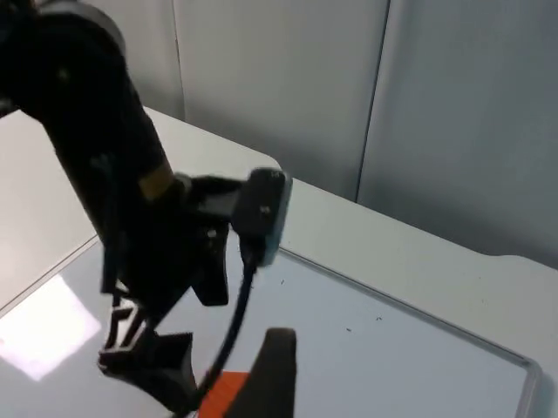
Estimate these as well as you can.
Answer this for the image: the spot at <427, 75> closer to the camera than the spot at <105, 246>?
no
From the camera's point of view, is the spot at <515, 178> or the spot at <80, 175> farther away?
I'd go with the spot at <515, 178>.
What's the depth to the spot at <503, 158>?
The spot at <503, 158> sits about 74.0 cm away.
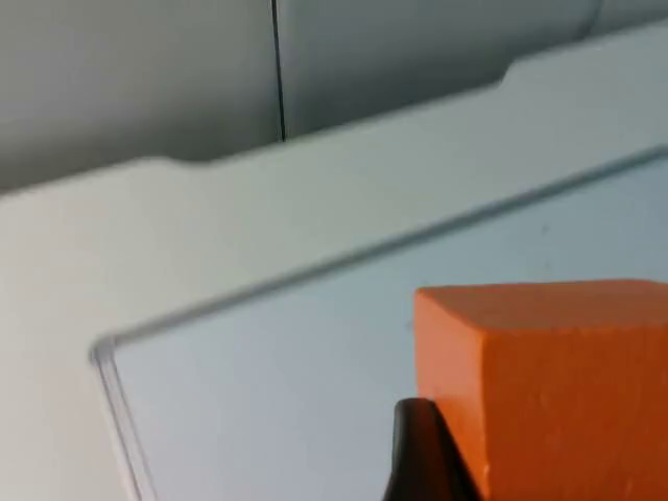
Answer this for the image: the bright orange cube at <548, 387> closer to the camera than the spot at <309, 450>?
yes
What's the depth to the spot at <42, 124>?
The spot at <42, 124> sits about 58.4 cm away.
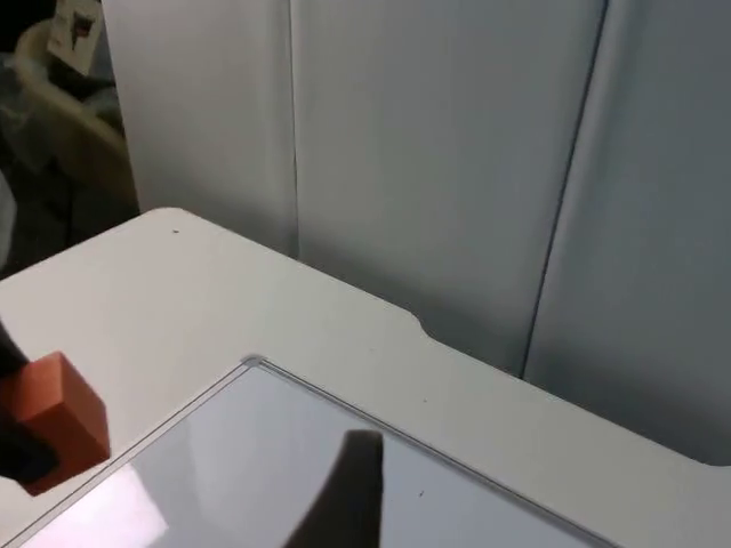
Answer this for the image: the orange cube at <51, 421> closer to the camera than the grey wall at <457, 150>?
yes
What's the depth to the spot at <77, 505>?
The spot at <77, 505> sits about 65.1 cm away.
